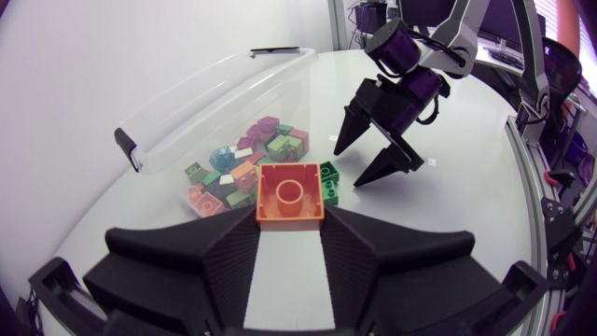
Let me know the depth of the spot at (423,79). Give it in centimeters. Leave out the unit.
23.3
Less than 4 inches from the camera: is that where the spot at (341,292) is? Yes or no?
Yes
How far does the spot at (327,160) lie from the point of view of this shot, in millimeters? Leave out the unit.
364
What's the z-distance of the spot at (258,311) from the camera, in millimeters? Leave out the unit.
190
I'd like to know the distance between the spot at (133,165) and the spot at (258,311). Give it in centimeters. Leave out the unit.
20.3
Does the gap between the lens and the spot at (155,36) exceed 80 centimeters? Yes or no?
No
